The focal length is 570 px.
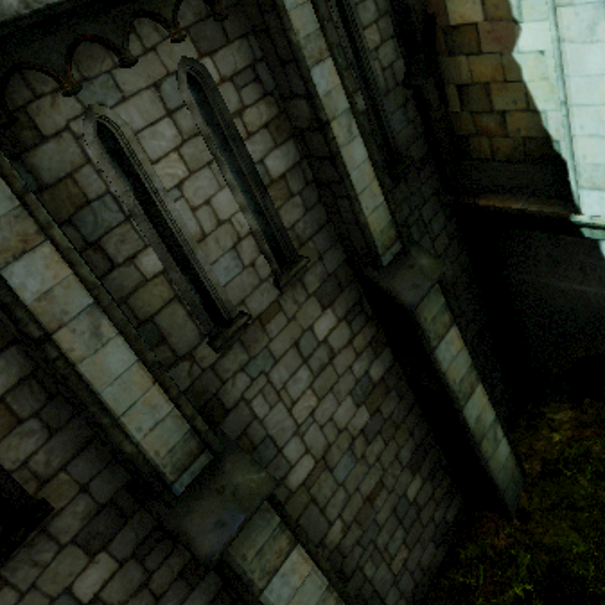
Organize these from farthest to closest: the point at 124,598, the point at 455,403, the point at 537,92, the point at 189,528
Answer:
the point at 455,403
the point at 537,92
the point at 124,598
the point at 189,528

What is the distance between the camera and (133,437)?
533cm

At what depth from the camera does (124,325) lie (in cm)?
498

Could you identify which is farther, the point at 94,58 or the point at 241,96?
the point at 241,96

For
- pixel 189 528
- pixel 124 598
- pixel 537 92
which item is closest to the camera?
pixel 189 528

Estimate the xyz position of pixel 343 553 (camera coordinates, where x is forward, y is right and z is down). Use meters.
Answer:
(8.10, 0.62, 3.13)

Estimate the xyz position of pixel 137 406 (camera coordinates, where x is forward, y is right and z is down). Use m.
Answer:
(5.29, -1.31, 0.80)

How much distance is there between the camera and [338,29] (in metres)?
6.34

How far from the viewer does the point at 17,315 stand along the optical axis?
4.44 meters

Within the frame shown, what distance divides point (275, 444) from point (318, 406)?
0.68 meters

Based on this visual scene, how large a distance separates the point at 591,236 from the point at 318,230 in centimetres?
365

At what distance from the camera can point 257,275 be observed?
641 centimetres

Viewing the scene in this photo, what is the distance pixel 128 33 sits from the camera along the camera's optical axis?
482 cm

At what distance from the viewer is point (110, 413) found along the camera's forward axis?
16.8 ft

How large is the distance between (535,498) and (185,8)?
28.0 feet

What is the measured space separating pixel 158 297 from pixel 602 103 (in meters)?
5.11

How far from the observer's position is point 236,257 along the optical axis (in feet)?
20.2

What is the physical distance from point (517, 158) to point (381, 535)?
5.57 m

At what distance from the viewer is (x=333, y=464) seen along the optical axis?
25.2ft

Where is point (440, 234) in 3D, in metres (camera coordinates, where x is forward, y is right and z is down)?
(8.48, 2.11, -1.05)

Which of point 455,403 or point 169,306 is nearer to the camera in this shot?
point 169,306

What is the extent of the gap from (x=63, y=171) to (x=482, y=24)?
17.0 feet
